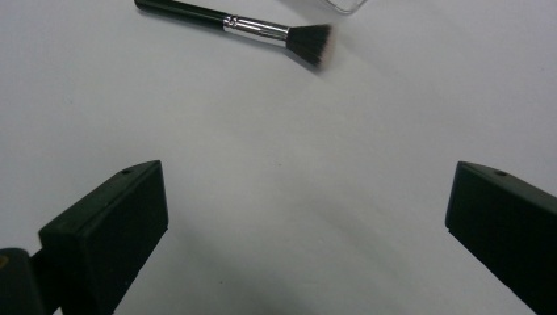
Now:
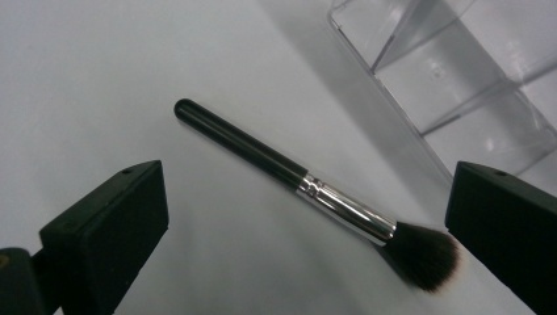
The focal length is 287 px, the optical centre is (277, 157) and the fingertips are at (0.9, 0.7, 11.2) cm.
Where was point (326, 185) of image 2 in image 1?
[240, 19]
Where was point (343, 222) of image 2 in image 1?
[257, 38]
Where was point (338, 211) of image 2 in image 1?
[251, 31]
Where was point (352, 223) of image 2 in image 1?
[262, 35]
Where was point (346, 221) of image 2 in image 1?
[258, 36]
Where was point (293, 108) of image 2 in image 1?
out of view
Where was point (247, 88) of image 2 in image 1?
out of view
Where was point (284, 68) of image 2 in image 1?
out of view
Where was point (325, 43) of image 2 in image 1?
out of view
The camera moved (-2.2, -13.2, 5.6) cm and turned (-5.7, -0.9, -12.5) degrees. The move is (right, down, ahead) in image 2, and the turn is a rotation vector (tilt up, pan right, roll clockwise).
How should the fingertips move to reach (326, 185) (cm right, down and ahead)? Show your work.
Match in image 1: (240, 19)
Lens distortion: small
With the camera's turn undone = (240, 19) rotated by (5.7, 0.9, 12.5) degrees = (278, -22)
Parallax in y = -22 - 185 = -207 px
Pixels from centre = -22 - 157 = -179 px
Depth = (focal length * move down - pixels from centre * move ahead) / parallax = (287 * (-13.2) - (-179) * 5.6) / (-207) = (-3788.4 - (-1002.4)) / (-207) = -2786 / (-207) = 13.5 cm
Right of the camera = (x - centre x) * depth / focal length = (326 - 277) * 13.5 / 287 = 2.3 cm
Down from the camera = (y - centre y) * depth / focal length = (185 - 157) * 13.5 / 287 = 1.3 cm
Offset = (right, down, depth) - fingertips = (2.3, 1.3, 13.5) - (0.9, 0.7, 11.2) = (1.4, 0.6, 2.3) cm
Would closing now pinch that exact spot? no
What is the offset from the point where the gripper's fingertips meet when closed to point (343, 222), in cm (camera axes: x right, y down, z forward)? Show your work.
Match in image 1: (257, 38)
Lens distortion: small
With the camera's turn undone = (257, 38) rotated by (5.7, 0.9, 12.5) degrees = (291, 2)
Parallax in y = 2 - 222 = -220 px
Pixels from centre = 2 - 157 = -155 px
Depth = (focal length * move down - pixels from centre * move ahead) / parallax = (287 * (-13.2) - (-155) * 5.6) / (-220) = (-3788.4 - (-868)) / (-220) = -2920.4 / (-220) = 13.3 cm
Right of the camera = (x - centre x) * depth / focal length = (343 - 277) * 13.3 / 287 = 3.1 cm
Down from the camera = (y - centre y) * depth / focal length = (222 - 157) * 13.3 / 287 = 3.0 cm
Offset = (right, down, depth) - fingertips = (3.1, 3.0, 13.3) - (0.9, 0.7, 11.2) = (2.2, 2.3, 2.1) cm
Would closing now pinch that exact spot? no
